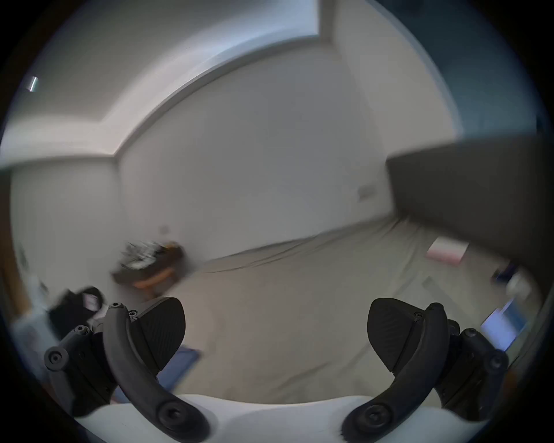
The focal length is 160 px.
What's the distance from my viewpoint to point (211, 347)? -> Around 48.8 cm.
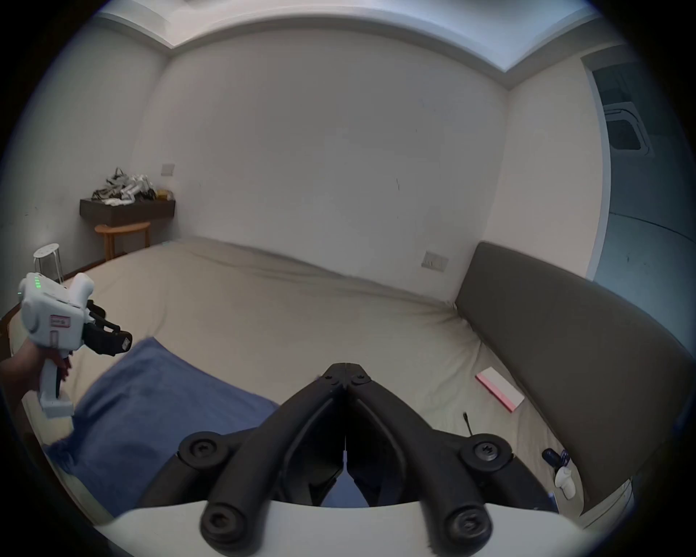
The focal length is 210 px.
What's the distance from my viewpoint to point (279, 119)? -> Around 101.0 cm.
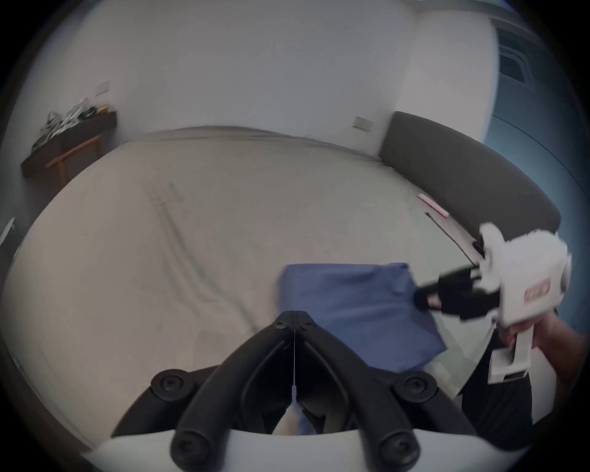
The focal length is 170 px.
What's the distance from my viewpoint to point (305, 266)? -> Around 25.2 cm.
